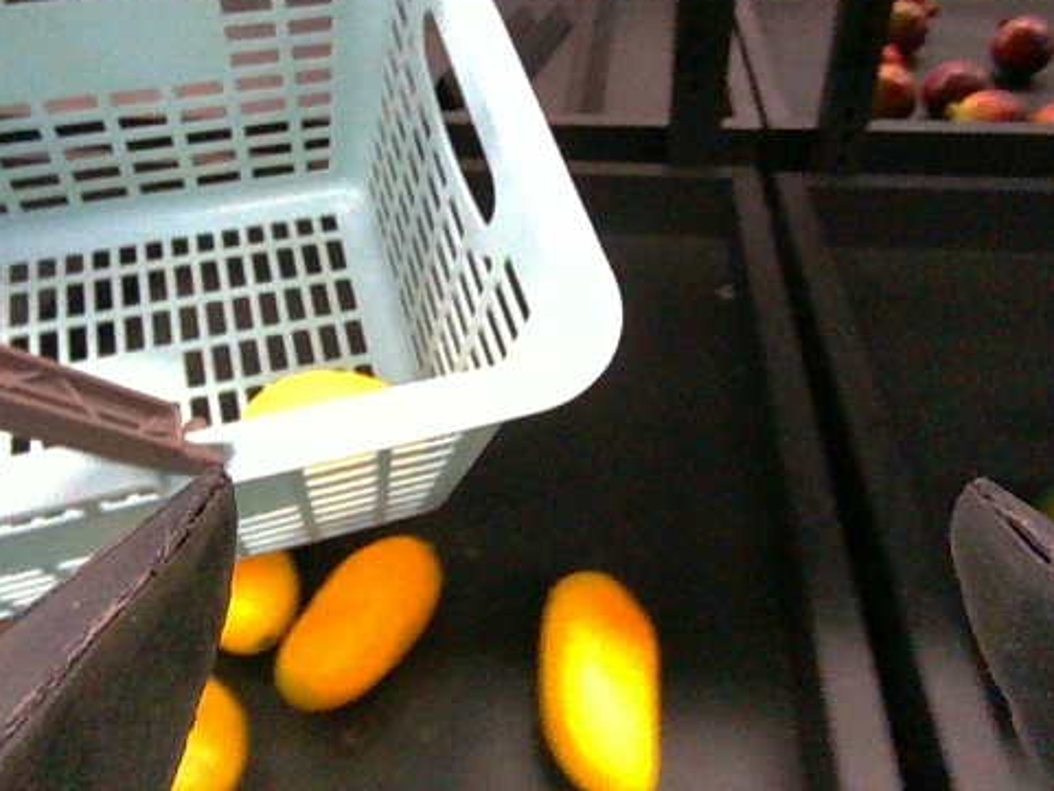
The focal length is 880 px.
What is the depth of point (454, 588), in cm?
50.4
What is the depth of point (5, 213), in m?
0.459
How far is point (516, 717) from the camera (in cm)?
46.1
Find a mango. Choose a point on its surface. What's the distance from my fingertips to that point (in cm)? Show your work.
Where the fingertips would meet: pixel (590, 507), depth ≈ 10.0 cm
Mango: pixel (599, 684), depth ≈ 42.5 cm
Ahead = object depth - fingertip depth = 42.5 - 10.0 = 32.5 cm
Right of the fingertips ≈ 3.0 cm
Down from the fingertips ≈ 16.0 cm
Distance = √(ahead² + right² + down²) = √(32.5² + 3.0² + 16.0²) = 36.3 cm
